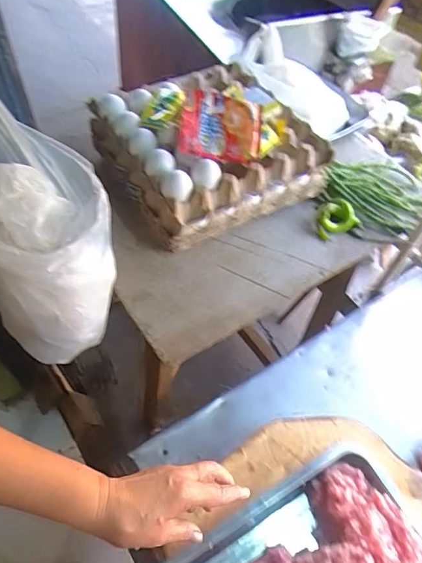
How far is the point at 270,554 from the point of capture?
483mm

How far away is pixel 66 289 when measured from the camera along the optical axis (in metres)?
0.519

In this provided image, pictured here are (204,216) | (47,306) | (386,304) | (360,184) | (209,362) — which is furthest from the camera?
(209,362)

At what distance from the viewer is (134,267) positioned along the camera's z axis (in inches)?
25.66

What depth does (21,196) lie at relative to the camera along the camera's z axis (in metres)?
0.506

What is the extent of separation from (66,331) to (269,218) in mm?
364

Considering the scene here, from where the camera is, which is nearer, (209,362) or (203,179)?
(203,179)

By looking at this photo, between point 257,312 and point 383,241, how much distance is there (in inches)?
10.44

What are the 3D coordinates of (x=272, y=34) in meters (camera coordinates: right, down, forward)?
(0.124, -0.494, 0.873)

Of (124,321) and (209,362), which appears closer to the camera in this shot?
(124,321)

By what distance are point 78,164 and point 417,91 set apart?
1.159 m

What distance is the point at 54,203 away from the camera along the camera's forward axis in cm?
54.1

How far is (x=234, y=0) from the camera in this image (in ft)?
4.303

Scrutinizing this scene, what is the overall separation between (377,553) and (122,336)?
1.081 m

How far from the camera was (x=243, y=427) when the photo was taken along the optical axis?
2.282ft

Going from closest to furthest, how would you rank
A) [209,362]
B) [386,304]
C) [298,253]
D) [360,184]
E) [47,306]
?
[47,306], [298,253], [360,184], [386,304], [209,362]

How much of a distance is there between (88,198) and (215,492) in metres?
0.380

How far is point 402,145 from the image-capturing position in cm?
91.7

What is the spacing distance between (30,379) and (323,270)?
2.962 feet

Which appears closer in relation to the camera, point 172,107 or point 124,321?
point 172,107

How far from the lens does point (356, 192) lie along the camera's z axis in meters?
0.764

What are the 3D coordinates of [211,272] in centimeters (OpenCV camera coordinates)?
(0.1, -1.4, 66.1)

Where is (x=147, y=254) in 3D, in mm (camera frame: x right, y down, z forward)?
(-98, -42, 674)
